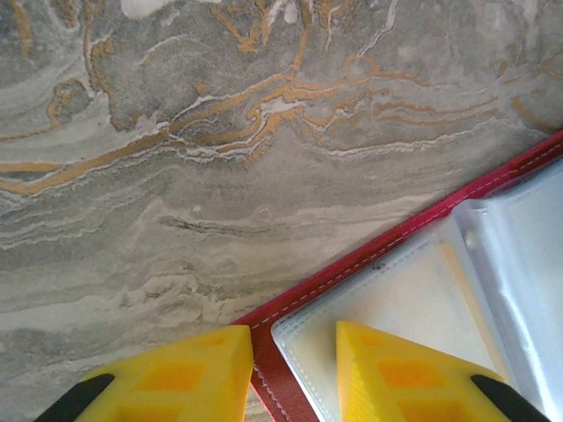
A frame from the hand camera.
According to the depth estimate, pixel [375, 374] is 0.064m from the camera.
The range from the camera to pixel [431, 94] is 0.098m.
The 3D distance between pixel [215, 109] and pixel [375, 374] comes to 0.066m.
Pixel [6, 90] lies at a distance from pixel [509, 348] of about 0.163m.
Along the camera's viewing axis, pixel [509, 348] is 0.121m out.
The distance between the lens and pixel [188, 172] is 0.082m.
